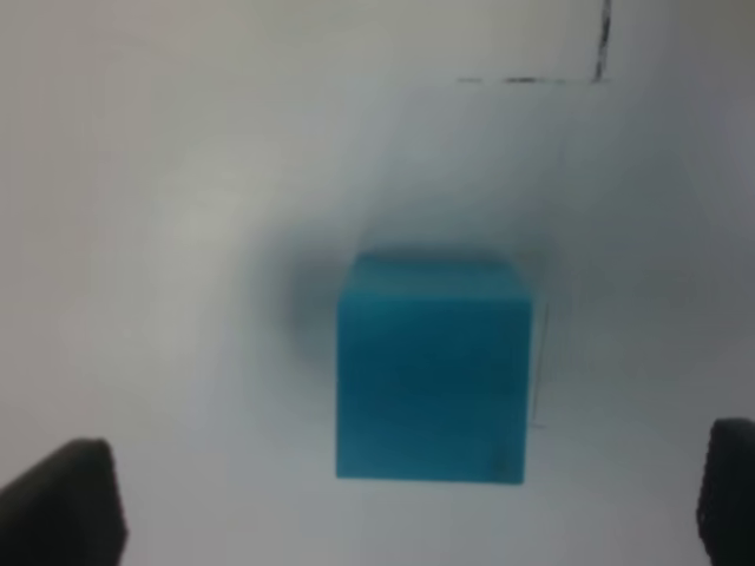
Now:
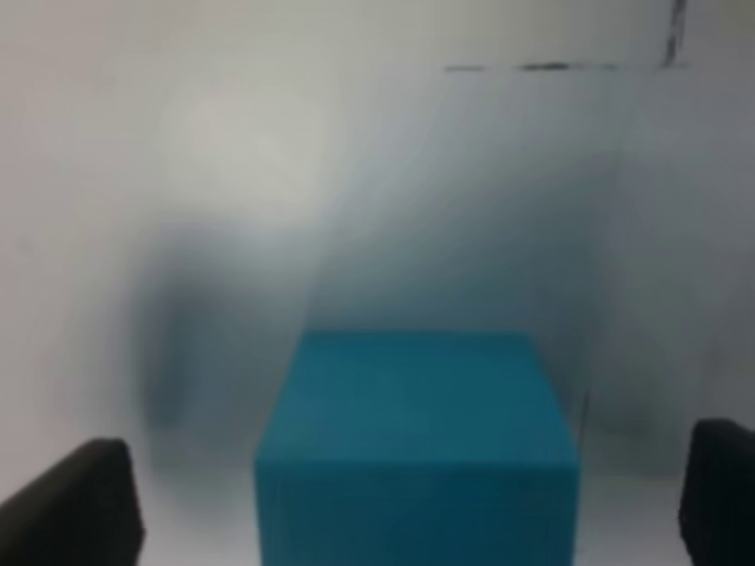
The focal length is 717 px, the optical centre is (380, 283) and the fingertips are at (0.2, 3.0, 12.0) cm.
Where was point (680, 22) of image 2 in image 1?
[604, 52]
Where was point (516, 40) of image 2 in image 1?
[501, 58]
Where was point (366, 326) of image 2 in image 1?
[398, 259]
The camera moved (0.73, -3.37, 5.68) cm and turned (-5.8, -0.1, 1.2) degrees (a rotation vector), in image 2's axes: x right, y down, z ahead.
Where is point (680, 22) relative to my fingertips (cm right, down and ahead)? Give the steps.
Match in image 1: (604, 52)
Lens distortion: small
With the camera's turn undone = (604, 52) rotated by (5.8, 0.1, -1.2) degrees = (608, -36)
Disparity in x = 608 - 680 = -72 px
Pixels from centre = 608 - 380 = 228 px
Depth = (focal length · move right - pixels from centre · move ahead) / disparity = (717 · 0.73 - 228 · 5.68) / (-72) = (523.41 - 1295.04) / (-72) = -771.63 / (-72) = 10.7 cm
Right of the camera = (x - centre x) · depth / focal length = (680 - 380) · 10.7 / 717 = 4.5 cm
Down from the camera = (y - centre y) · depth / focal length = (22 - 283) · 10.7 / 717 = -3.9 cm
From the fingertips = (right, down, depth) - fingertips = (4.5, -3.9, 10.7) - (0.2, 3.0, 12.0) = (4.3, -6.9, -1.3) cm
Between the fingers? no
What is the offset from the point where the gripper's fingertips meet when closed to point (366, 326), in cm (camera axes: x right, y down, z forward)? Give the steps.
Match in image 1: (398, 259)
Lens distortion: small
With the camera's turn undone = (398, 259) rotated by (5.8, 0.1, -1.2) degrees = (398, 185)
Disparity in y = 185 - 326 = -141 px
Pixels from centre = 185 - 283 = -98 px
Depth = (focal length · move down - pixels from centre · move ahead) / disparity = (717 · (-3.37) - (-98) · 5.68) / (-141) = (-2416.29 - (-556.64)) / (-141) = -1859.65 / (-141) = 13.2 cm
Right of the camera = (x - centre x) · depth / focal length = (366 - 380) · 13.2 / 717 = -0.3 cm
Down from the camera = (y - centre y) · depth / focal length = (326 - 283) · 13.2 / 717 = 0.8 cm
From the fingertips = (right, down, depth) - fingertips = (-0.3, 0.8, 13.2) - (0.2, 3.0, 12.0) = (-0.5, -2.2, 1.2) cm
Between the fingers? no
